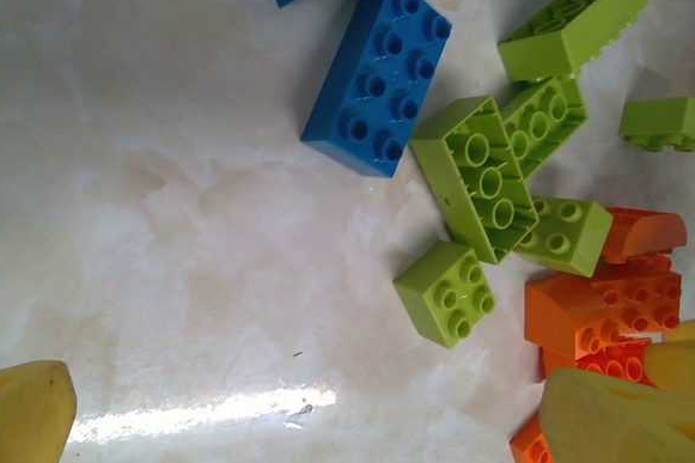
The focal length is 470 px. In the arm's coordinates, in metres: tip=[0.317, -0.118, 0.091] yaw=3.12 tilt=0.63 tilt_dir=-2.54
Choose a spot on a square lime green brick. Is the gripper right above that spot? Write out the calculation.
Square lime green brick: at (566, 243)
Where the gripper would land: (192, 296)
Error right in the image ≈ 0.162 m
Error up in the image ≈ 0.010 m
Image right, in the arm's axes = (cos(yaw), sin(yaw)) = (cos(3.12), sin(3.12)) = (-1.000, 0.022)
Image up, in the arm's axes = (-sin(yaw), cos(yaw)) = (-0.022, -1.000)
Move = error right × image right + error up × image up = 0.162 × (-1.000, 0.022) + 0.010 × (-0.022, -1.000) = (-0.162, -0.006) m
Goal = tip + move = (0.317, -0.118) + (-0.162, -0.006) = (0.155, -0.124) m
Distance to move = √((-0.162)² + (-0.006)²) = 0.162 m
Lined up (within 0.02 m)? 0.162 ≥ 0.02, so no
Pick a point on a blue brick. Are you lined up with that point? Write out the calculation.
Blue brick: at (361, 123)
Where the gripper would land: (192, 296)
Error right in the image ≈ 0.053 m
Error up in the image ≈ 0.059 m
Image right, in the arm's axes = (cos(yaw), sin(yaw)) = (cos(3.12), sin(3.12)) = (-1.000, 0.022)
Image up, in the arm's axes = (-sin(yaw), cos(yaw)) = (-0.022, -1.000)
Move = error right × image right + error up × image up = 0.053 × (-1.000, 0.022) + 0.059 × (-0.022, -1.000) = (-0.054, -0.058) m
Goal = tip + move = (0.317, -0.118) + (-0.054, -0.058) = (0.263, -0.176) m
Distance to move = √((-0.054)² + (-0.058)²) = 0.079 m
Lined up (within 0.02 m)? 0.079 ≥ 0.02, so no
